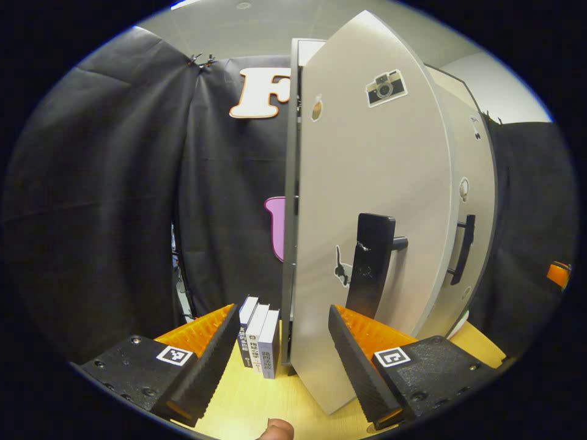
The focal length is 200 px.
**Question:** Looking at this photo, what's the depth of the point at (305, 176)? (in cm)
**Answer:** 29.5 cm

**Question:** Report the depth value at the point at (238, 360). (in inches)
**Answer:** 19.2 in

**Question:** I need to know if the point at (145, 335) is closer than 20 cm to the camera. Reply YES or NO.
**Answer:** NO

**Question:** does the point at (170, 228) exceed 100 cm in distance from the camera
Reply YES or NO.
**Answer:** NO

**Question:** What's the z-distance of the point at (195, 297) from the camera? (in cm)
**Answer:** 67.6 cm

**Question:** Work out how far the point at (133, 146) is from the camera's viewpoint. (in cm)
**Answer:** 35.5 cm

